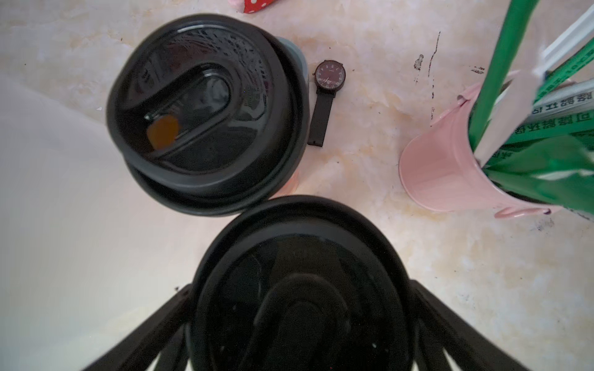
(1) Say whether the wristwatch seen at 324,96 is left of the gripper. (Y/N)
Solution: N
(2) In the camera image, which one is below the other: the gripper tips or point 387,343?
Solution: point 387,343
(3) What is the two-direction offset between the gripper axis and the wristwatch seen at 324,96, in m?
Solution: 0.032 meters right, 0.060 meters up
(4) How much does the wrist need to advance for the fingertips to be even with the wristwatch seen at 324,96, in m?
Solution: 0.230 meters
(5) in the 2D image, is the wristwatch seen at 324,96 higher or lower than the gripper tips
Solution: higher
